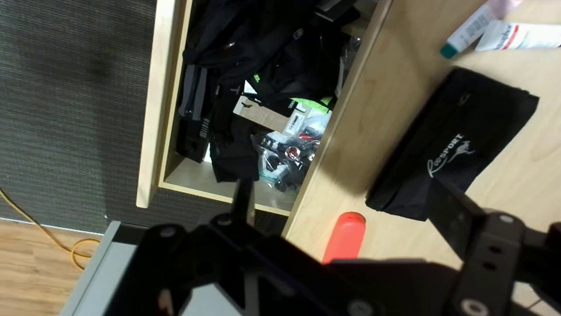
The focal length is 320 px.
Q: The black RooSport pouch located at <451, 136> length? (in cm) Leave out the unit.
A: 16.4
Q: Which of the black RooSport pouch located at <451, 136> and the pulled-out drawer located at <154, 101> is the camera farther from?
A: pulled-out drawer
